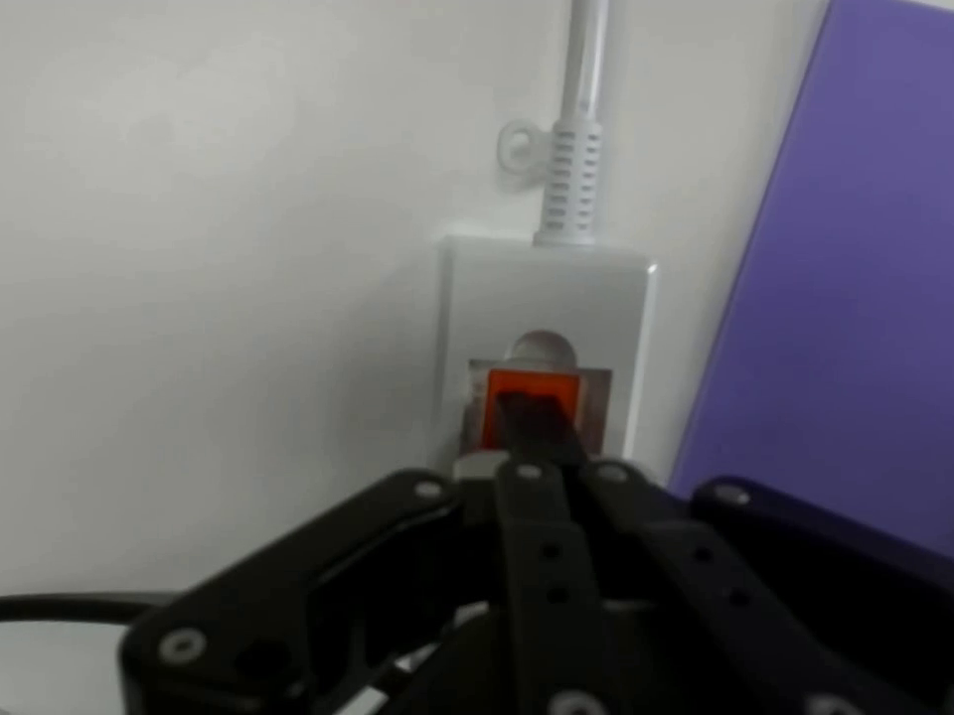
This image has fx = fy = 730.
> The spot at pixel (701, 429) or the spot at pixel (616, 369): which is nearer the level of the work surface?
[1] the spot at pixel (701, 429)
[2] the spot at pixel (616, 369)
1
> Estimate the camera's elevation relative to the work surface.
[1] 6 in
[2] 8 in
2
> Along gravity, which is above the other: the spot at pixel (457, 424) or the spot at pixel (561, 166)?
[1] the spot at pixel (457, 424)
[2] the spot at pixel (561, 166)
1
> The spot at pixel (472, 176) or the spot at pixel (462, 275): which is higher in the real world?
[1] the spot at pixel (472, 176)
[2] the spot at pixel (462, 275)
2
